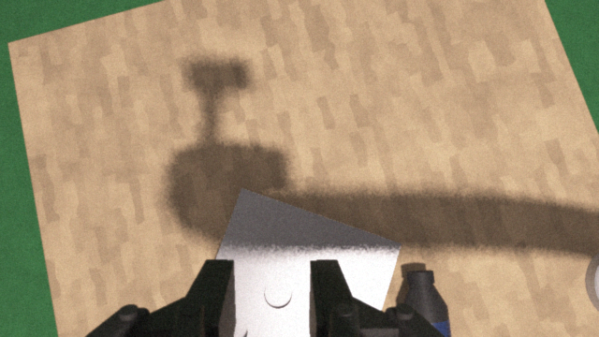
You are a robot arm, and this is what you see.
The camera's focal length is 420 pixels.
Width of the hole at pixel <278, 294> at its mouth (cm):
3.3
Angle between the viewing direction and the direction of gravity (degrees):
9
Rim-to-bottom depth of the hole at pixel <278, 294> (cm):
1.0
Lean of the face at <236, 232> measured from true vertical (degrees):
90
